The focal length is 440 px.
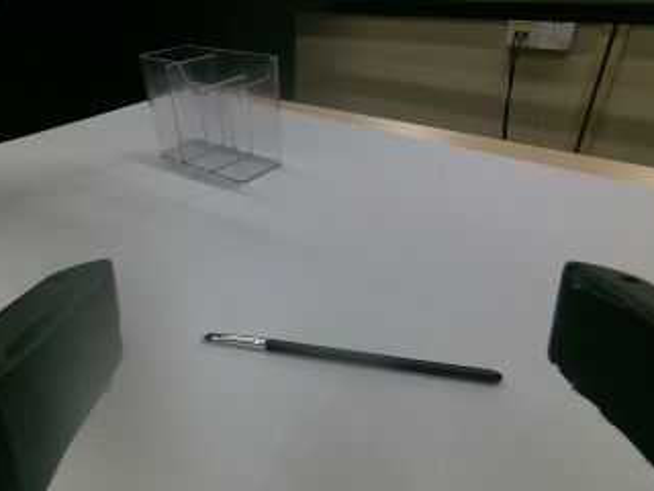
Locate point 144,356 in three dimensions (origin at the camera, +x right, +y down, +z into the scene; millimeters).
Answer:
(-97, 59, 227)

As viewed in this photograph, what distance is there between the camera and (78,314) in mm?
70

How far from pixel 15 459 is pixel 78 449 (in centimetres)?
15.7

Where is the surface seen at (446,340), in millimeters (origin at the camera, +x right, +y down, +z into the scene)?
(63, 51, 241)

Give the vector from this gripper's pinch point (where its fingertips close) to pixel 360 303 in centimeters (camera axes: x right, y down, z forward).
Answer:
(1.9, 2.6, 15.3)

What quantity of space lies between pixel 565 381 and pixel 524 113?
1.399 meters

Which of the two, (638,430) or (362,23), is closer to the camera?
(638,430)

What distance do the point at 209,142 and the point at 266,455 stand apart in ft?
0.964

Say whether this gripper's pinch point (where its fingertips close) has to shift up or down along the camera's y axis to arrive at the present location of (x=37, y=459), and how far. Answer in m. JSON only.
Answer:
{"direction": "down", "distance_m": 0.022}

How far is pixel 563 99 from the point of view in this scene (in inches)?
53.78

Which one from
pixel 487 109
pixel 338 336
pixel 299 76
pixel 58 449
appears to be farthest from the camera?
pixel 299 76

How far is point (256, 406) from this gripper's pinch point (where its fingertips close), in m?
0.118

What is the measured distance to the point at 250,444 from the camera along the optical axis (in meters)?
0.188

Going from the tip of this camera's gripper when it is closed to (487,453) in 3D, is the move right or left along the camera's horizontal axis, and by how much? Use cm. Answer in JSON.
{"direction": "right", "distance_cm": 6.6}

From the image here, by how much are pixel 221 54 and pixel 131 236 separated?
0.682 ft

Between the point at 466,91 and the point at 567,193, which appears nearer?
the point at 567,193

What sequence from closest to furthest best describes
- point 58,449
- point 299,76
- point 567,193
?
1. point 58,449
2. point 567,193
3. point 299,76

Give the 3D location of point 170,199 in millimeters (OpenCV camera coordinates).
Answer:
(-137, -40, 378)

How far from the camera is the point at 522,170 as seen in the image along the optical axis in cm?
41.9

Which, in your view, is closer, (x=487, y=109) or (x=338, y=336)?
(x=338, y=336)

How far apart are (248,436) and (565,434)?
0.444 feet

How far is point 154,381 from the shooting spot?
0.215 meters

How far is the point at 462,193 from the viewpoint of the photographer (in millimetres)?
384

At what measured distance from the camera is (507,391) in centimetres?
21.4

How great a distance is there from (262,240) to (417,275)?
11.2 cm

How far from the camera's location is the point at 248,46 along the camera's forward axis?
1225 millimetres

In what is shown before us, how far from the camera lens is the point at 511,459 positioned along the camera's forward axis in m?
0.185
